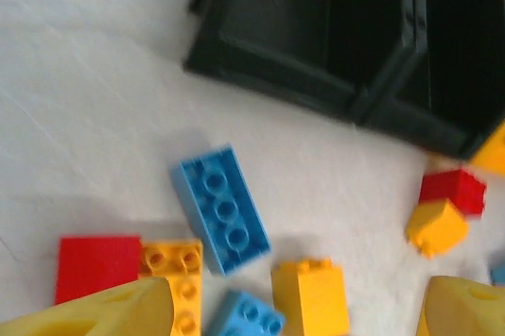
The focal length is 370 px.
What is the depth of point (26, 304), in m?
0.16
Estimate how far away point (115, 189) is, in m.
0.19
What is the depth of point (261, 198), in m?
0.24
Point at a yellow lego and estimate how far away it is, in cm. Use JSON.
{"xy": [307, 287], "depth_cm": 20.6}
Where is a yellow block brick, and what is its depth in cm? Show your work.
Location: (438, 226)
Edges: (417, 205), (451, 248)
Span in pixels = √((451 - 417)² + (248 - 205)²) = 55 px
Real span ≈ 4.2 cm
Distance = focal length × real span / span in pixels = 370 × 4.2 / 55 = 28.3 cm
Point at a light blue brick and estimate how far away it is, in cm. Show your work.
Location: (211, 188)
Edges: (199, 156), (242, 265)
Span in pixels = √((242 - 199)² + (265 - 156)²) = 117 px
Real span ≈ 6.3 cm
Distance = focal length × real span / span in pixels = 370 × 6.3 / 117 = 19.9 cm
